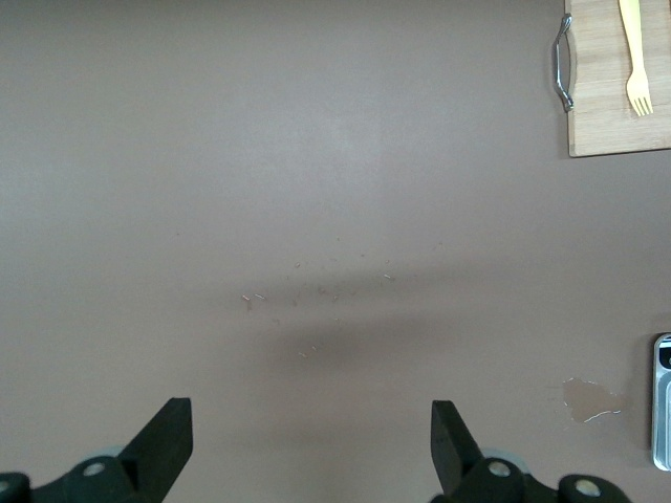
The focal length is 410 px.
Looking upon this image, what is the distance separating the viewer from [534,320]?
0.577 metres

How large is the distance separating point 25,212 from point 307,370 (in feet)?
1.510

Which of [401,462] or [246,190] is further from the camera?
[401,462]

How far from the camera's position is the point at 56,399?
0.610 metres

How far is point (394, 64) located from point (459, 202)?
0.203m

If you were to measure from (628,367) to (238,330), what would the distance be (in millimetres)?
568

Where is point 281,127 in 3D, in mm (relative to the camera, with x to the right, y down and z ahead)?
(-77, -173, 546)

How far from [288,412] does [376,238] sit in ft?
0.952

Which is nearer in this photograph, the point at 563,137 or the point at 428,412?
the point at 563,137

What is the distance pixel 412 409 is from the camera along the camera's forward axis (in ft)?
1.967

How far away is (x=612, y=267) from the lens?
0.564m

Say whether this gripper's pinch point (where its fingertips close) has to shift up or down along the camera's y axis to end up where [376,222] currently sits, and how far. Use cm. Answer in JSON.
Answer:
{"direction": "up", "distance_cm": 10.8}

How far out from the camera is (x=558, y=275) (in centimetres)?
56.7

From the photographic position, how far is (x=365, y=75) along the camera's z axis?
53.5cm

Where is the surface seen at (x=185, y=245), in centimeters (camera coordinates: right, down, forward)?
(-21.7, -1.5, 57.2)

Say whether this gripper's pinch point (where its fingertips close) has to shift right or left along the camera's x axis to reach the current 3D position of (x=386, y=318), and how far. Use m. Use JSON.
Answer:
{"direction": "right", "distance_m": 0.078}

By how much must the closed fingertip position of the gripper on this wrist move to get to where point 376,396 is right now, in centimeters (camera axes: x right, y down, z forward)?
(6.6, 14.5, 43.3)

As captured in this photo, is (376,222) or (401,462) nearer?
(376,222)

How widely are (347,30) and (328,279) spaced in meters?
0.331

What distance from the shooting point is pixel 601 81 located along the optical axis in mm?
524

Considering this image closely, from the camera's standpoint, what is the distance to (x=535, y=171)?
1.798 ft

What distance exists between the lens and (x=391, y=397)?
598 mm

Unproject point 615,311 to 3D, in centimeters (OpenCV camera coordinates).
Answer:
(39.4, 7.9, 57.3)

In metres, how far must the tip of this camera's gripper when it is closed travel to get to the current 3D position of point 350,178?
0.425

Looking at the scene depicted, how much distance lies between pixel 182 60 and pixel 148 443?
54.6 cm
